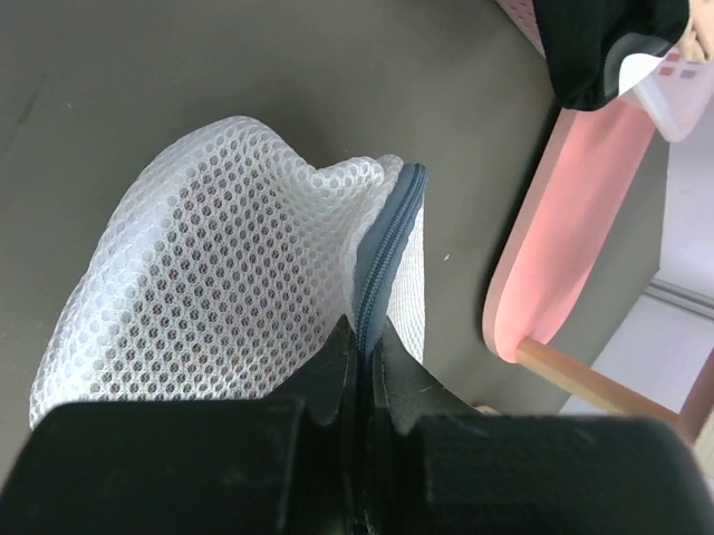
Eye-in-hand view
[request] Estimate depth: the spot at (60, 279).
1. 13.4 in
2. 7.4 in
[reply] 2.
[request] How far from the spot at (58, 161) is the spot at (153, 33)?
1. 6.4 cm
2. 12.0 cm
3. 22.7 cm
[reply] 1.
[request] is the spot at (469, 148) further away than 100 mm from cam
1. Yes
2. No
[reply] 1.
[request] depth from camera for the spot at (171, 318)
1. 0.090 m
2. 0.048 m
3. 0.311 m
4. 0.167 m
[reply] 4.
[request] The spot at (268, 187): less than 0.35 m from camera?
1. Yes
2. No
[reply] 1.
